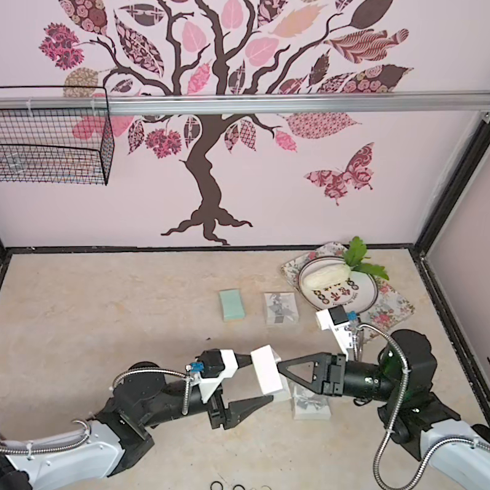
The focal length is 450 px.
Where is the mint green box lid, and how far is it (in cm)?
(232, 307), 107.4 cm
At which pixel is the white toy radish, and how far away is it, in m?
(355, 257), 1.161 m
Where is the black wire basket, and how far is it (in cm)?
(33, 135), 96.9 cm
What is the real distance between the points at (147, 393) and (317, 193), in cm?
78.2
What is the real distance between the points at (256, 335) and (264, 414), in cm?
19.5
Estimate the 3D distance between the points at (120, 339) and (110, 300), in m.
0.118
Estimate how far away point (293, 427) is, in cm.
91.0
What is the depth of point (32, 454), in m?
0.498
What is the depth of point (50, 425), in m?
0.915
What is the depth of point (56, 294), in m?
1.141
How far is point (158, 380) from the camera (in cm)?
61.0
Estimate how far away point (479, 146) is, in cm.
100.5
